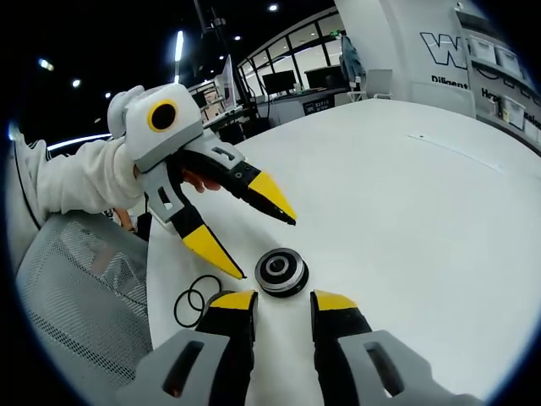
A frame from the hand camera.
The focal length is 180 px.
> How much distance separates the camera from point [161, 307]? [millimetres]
approximately 149 mm
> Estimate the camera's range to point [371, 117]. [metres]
approximately 0.480 m
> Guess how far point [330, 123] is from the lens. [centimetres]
approximately 49.8 cm
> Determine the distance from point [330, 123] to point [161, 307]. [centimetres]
approximately 59.0 cm
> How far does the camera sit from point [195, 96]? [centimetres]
approximately 265.0 cm
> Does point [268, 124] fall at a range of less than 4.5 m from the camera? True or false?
true
